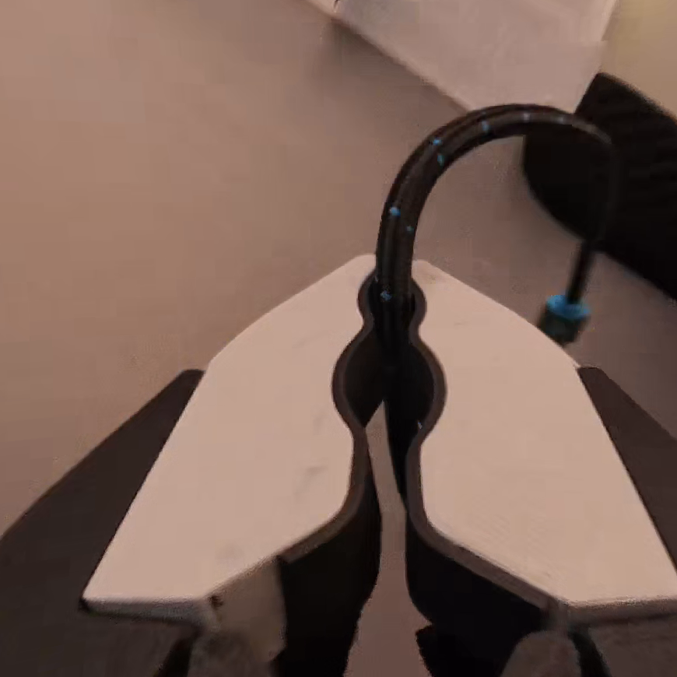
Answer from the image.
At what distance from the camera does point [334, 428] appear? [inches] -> 3.4
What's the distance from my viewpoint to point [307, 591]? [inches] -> 2.8
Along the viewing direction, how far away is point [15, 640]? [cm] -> 6.6
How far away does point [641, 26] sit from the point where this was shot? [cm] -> 46.2
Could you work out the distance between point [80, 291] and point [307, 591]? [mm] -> 256
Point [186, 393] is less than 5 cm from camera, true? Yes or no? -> No.
